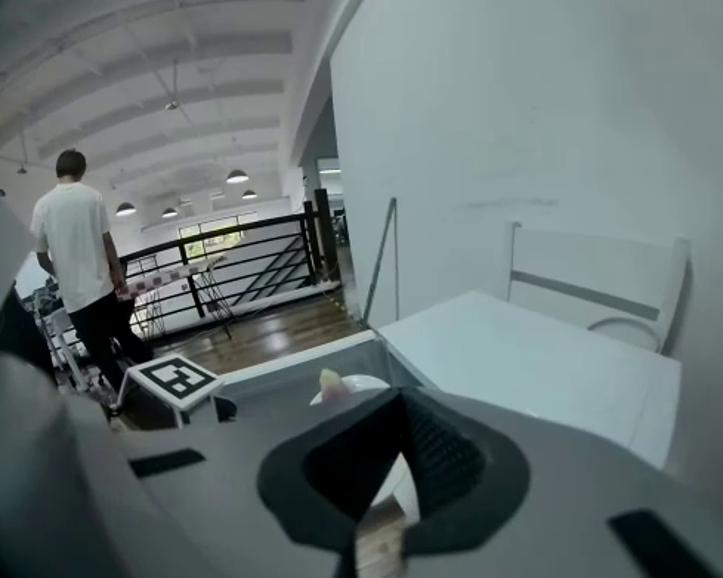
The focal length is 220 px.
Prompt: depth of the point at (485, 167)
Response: Approx. 0.44 m.

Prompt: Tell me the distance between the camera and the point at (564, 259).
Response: Approx. 0.30 m.

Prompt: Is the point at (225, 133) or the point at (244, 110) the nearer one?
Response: The point at (244, 110).

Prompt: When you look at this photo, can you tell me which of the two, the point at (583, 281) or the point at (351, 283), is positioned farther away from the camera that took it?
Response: The point at (351, 283).

